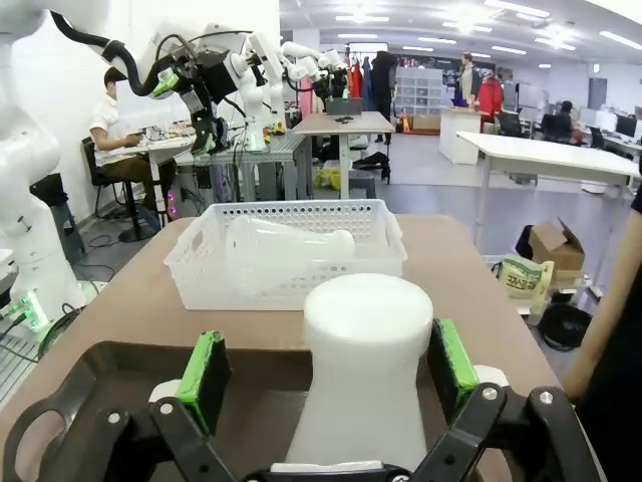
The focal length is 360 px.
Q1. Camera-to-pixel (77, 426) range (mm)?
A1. 262 millimeters from the camera.

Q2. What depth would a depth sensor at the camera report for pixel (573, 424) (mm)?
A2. 71 millimeters, roughly.

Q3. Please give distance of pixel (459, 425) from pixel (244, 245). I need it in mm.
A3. 379 millimeters or so.

